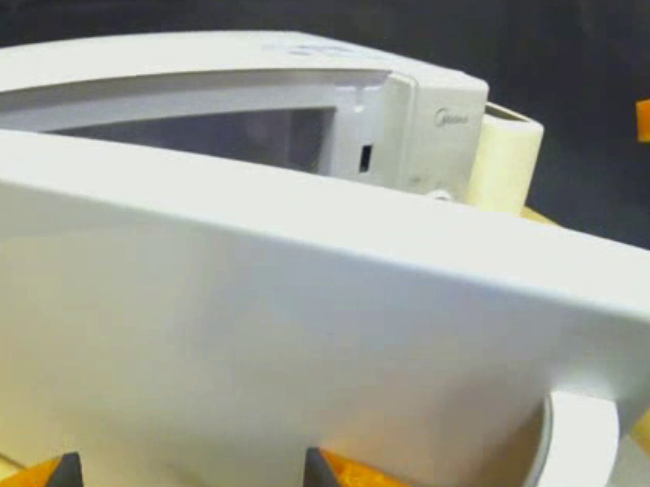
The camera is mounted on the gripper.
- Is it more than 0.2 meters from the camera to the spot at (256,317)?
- nope
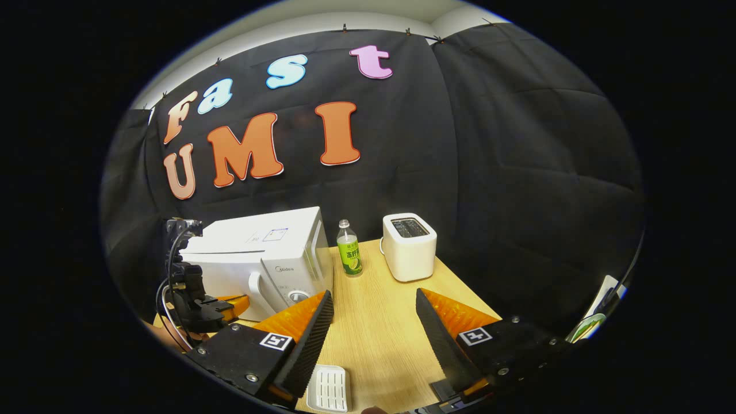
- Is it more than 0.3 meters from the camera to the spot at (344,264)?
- yep
